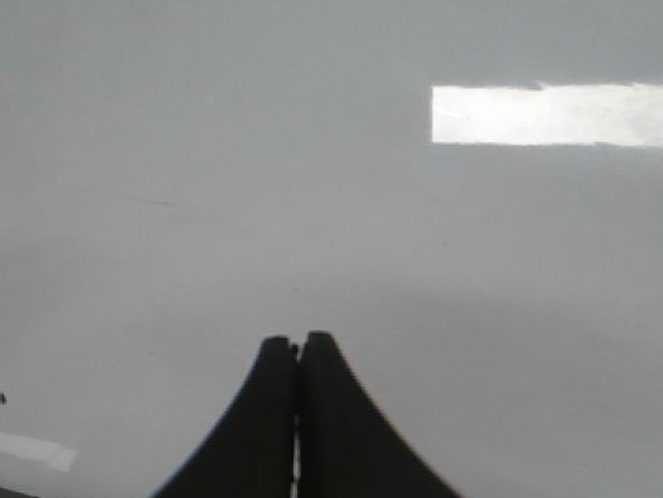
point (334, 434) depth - 8.4 centimeters.
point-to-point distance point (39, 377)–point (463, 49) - 17.1 centimeters.
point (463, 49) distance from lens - 21.3 centimeters.
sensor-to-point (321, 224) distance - 21.1 centimeters.
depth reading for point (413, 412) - 19.1 centimeters.
